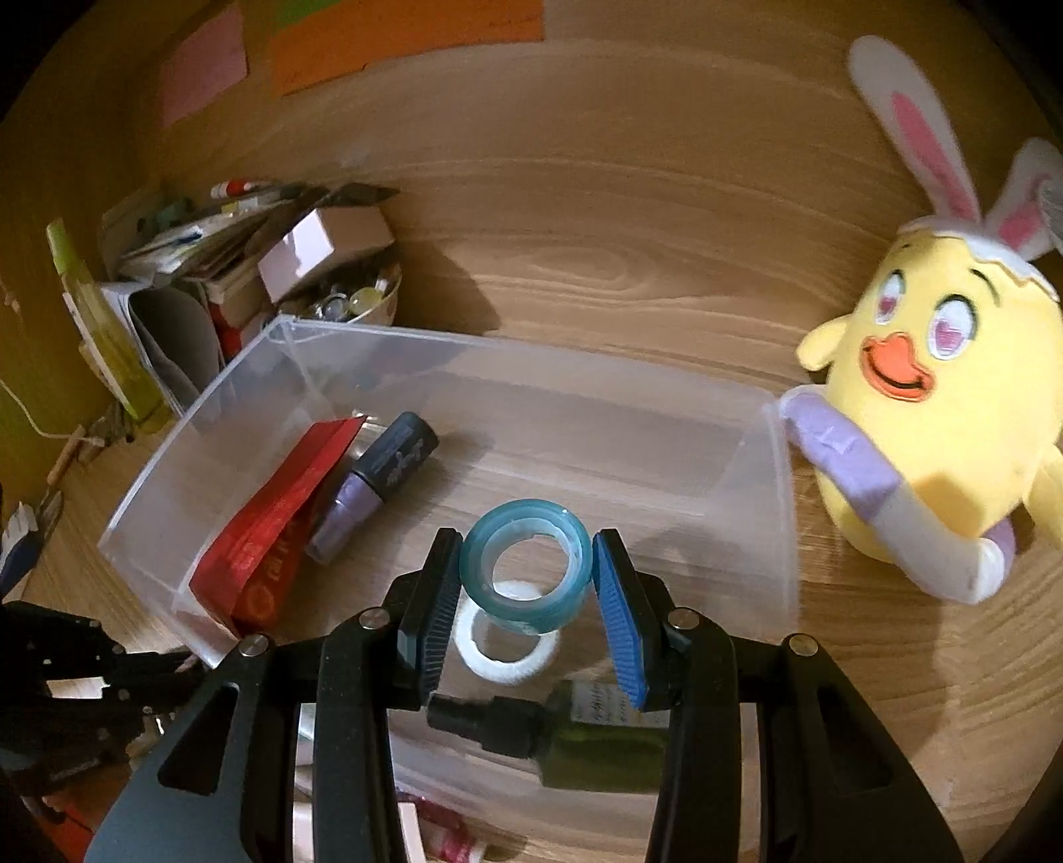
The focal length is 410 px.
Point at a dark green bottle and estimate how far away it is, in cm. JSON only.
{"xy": [588, 741], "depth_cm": 9.8}
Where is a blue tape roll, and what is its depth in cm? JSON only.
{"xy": [511, 522], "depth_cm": 12.5}
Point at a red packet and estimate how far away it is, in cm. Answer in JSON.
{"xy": [245, 573], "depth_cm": 14.2}
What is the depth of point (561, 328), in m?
0.292
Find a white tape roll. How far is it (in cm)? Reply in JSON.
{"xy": [492, 669], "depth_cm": 13.0}
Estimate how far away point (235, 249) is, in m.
0.209
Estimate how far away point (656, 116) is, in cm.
16.4
